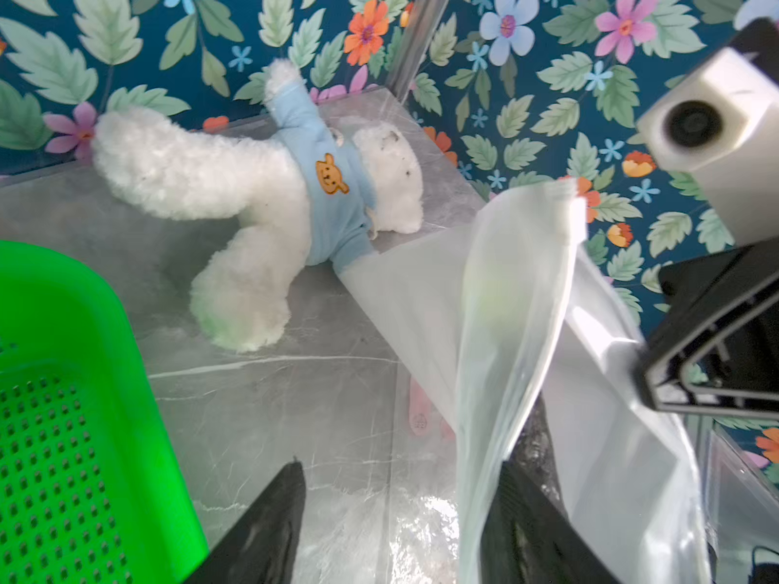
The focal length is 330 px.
Operator: How far is the perforated green plastic basket at column 75, row 507 from the fingertips, broken down into sideways, up-down and forward-back? Use a full sentence.
Robot: The move that takes the tool tip to the perforated green plastic basket at column 75, row 507, in its own frame, is 220 millimetres to the left, 128 millimetres down and 70 millimetres forward.
Operator: How far forward is the blue shirt at column 341, row 191, measured from the fingertips along where the gripper points? Use a full sentence.
Robot: Along the gripper's pointing direction, the blue shirt at column 341, row 191 lies ahead of the fingertips by 267 millimetres.
Operator: Up or down in the image to point at the blue shirt at column 341, row 191? Use a full sentence.
Robot: In the wrist camera image, pointing straight at the blue shirt at column 341, row 191 requires the gripper to move up.
Operator: Is the blue shirt at column 341, row 191 leftward or rightward of the gripper? Use a full sentence.
Robot: In this image, the blue shirt at column 341, row 191 sits on the gripper's left.
